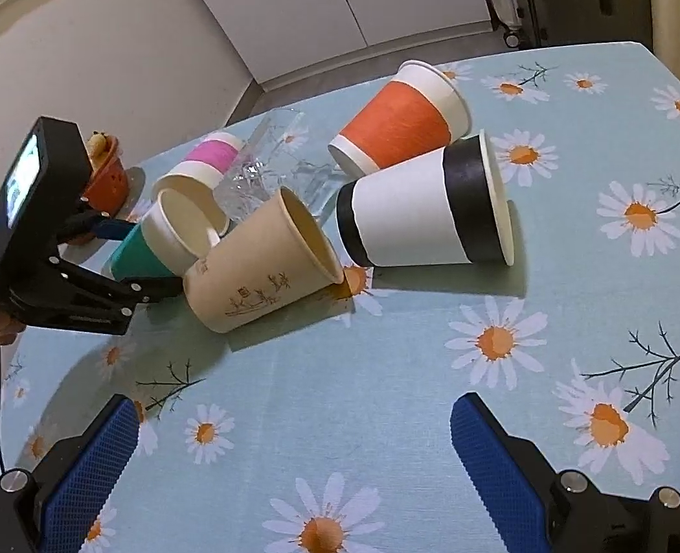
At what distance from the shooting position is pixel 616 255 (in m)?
0.194

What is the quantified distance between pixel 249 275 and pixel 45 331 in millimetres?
354

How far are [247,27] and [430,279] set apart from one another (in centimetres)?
153.1

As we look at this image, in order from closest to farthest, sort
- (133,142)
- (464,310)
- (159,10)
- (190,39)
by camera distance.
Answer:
(464,310), (133,142), (159,10), (190,39)

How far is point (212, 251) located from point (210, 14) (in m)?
1.563

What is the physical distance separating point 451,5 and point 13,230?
154.2cm

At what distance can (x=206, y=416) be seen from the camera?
23.7 cm

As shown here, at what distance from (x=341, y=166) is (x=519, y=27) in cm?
121.3

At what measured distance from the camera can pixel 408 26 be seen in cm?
128.8

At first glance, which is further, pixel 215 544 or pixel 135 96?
pixel 135 96

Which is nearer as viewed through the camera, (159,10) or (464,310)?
(464,310)

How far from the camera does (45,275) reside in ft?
0.645

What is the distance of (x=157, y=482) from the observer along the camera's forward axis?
8.57 inches

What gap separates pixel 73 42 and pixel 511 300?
1.141 m

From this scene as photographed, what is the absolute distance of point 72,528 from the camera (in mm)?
59

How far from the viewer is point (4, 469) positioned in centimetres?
27.6

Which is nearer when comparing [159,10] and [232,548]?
[232,548]

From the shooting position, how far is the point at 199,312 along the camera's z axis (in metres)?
0.238

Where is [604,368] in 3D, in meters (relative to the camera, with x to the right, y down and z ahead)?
(0.135, 0.044, 0.165)

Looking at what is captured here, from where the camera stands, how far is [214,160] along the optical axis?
32.4 centimetres

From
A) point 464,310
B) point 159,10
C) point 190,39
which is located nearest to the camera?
point 464,310

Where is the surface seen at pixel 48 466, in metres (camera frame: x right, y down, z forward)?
(-0.064, 0.043, 0.064)

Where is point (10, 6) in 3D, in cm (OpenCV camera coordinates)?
(-75.9, -67.9, 53.4)
